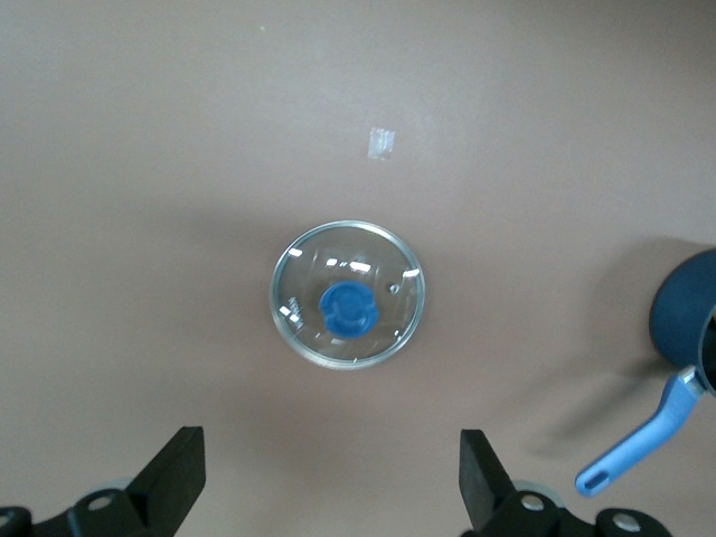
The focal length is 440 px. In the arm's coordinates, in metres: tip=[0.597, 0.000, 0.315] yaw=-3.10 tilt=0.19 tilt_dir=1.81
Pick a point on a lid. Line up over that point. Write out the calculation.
Lid: pixel (349, 282)
Going straight down, the gripper lands at: (340, 250)
Gap right in the image ≈ 0.008 m
Gap up in the image ≈ -0.024 m
Image right, in the arm's axes = (cos(yaw), sin(yaw)) = (cos(-3.10), sin(-3.10)) = (-0.999, -0.042)
Image up, in the arm's axes = (-sin(yaw), cos(yaw)) = (0.042, -0.999)
Move = gap right × image right + gap up × image up = 0.008 × (-0.999, -0.042) + (-0.024) × (0.042, -0.999) = (-0.009, 0.024) m
Goal = tip + move = (0.597, 0.000) + (-0.009, 0.024) = (0.588, 0.024) m
Length of the move = √((-0.009)² + 0.024²) = 0.026 m
Lined up before the move (within 0.02 m)? 0.026 ≥ 0.02, so no
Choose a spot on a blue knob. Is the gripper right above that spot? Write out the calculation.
Blue knob: pixel (349, 308)
Going straight down, the gripper lands at: (340, 250)
Gap right in the image ≈ 0.008 m
Gap up in the image ≈ -0.048 m
Image right, in the arm's axes = (cos(yaw), sin(yaw)) = (cos(-3.10), sin(-3.10)) = (-0.999, -0.042)
Image up, in the arm's axes = (-sin(yaw), cos(yaw)) = (0.042, -0.999)
Move = gap right × image right + gap up × image up = 0.008 × (-0.999, -0.042) + (-0.048) × (0.042, -0.999) = (-0.010, 0.048) m
Goal = tip + move = (0.597, 0.000) + (-0.010, 0.048) = (0.587, 0.048) m
Length of the move = √((-0.010)² + 0.048²) = 0.049 m
Lined up (within 0.02 m)? 0.049 ≥ 0.02, so no
